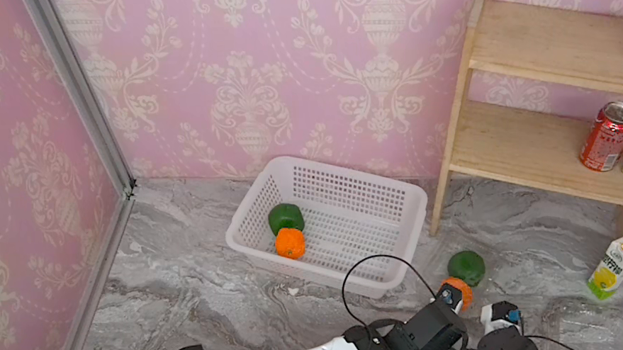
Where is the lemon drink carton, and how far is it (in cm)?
(608, 273), 97.4 cm
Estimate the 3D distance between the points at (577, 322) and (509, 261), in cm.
17.3
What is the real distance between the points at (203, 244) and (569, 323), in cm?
75.1
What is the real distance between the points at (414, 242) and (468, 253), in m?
0.118
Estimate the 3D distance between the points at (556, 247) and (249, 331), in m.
0.654
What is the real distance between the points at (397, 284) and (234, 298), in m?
0.329
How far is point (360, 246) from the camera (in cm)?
110.5
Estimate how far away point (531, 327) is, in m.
0.991
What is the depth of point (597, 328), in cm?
98.7
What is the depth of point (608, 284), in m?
0.989
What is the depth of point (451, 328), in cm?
64.5
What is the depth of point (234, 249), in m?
0.981
